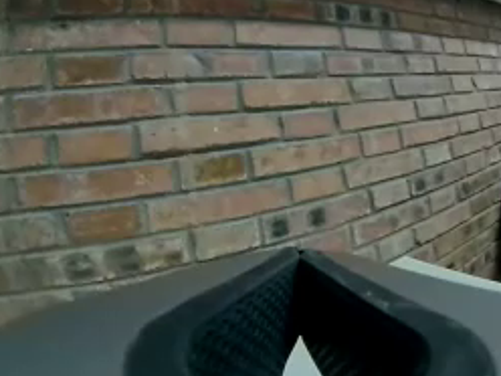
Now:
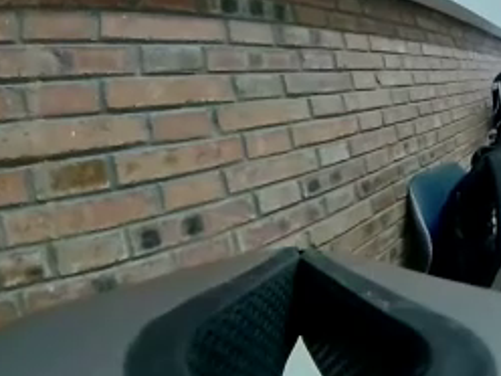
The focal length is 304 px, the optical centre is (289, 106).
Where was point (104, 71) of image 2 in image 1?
[240, 74]
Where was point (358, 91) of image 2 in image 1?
[457, 94]
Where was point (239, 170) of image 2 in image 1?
[356, 167]
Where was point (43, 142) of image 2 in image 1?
[188, 137]
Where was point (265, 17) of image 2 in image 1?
[373, 23]
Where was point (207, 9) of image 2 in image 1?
[324, 17]
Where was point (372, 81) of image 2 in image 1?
[469, 85]
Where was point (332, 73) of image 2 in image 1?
[433, 77]
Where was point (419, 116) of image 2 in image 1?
out of view
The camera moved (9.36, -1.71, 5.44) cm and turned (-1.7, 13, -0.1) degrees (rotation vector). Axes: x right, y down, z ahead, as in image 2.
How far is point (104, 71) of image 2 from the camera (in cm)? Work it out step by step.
Same point in image 1: (240, 74)
Lens distortion: too large to triangulate
Estimated depth: about 44.3 cm
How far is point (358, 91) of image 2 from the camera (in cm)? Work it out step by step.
Same point in image 1: (457, 94)
Lens distortion: too large to triangulate
Estimated depth: about 84.0 cm
